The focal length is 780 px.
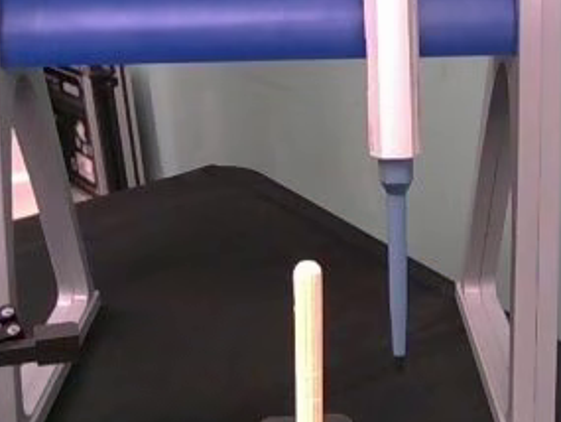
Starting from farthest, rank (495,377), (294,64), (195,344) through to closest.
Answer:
(294,64)
(195,344)
(495,377)

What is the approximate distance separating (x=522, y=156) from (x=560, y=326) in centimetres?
55.1

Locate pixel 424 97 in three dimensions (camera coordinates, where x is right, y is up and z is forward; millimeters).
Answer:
(173, 138, 937)

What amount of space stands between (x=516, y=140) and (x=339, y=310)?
0.699 feet

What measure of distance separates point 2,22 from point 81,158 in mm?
1298

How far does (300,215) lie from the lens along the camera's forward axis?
27.06 inches

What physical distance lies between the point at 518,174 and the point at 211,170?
443mm

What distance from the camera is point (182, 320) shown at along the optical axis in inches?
21.47

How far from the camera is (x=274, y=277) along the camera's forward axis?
59.4 centimetres

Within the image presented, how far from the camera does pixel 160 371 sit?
0.49 meters

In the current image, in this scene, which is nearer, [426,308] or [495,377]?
[495,377]

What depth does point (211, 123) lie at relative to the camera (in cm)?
144.0

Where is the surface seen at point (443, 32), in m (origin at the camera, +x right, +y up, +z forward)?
(0.079, 0.087, 0.372)

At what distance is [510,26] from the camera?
37.2 cm

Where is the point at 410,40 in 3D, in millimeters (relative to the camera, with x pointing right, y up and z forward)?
(59, 77, 348)

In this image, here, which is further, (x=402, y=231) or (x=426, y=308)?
(x=426, y=308)

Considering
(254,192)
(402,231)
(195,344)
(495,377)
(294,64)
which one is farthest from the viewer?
(294,64)

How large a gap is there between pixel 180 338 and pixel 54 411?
0.10m

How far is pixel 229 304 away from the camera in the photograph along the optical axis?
56.2 cm

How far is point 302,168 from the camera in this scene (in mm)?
1226

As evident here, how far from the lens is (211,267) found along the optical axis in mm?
610

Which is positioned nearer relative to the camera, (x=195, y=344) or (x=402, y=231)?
(x=402, y=231)

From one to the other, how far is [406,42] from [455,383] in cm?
22.5
